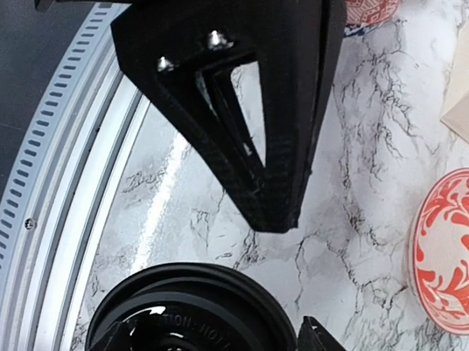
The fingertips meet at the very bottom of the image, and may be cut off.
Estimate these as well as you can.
Prompt: Quick check: fingertips to the red patterned bowl near 455,233, along the approach axis, how far?
Response: The gripper's remaining advance to be level with the red patterned bowl near 455,233 is 8.9 centimetres.

Prompt: I need to center on the red patterned bowl near 455,233. Shift left or right?
Response: In this image, the red patterned bowl near 455,233 sits on the gripper's right.

